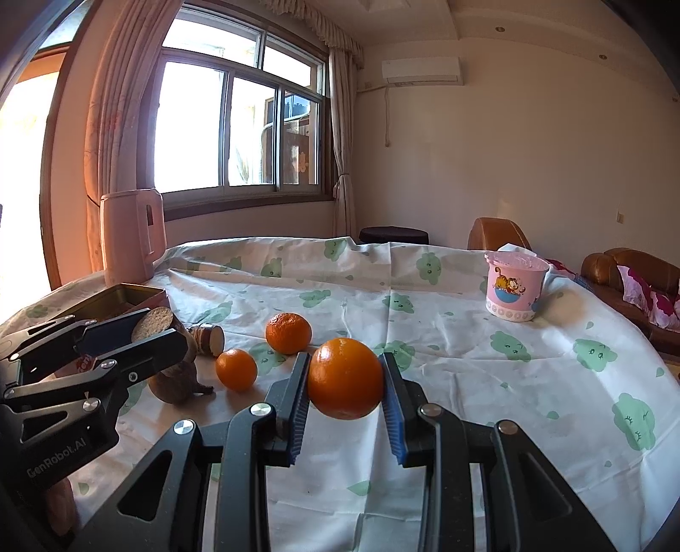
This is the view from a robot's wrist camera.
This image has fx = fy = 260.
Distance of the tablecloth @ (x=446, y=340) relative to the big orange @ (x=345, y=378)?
8.5 in
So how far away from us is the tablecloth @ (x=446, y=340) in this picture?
10.9 in
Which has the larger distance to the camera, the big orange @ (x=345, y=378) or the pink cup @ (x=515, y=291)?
The pink cup
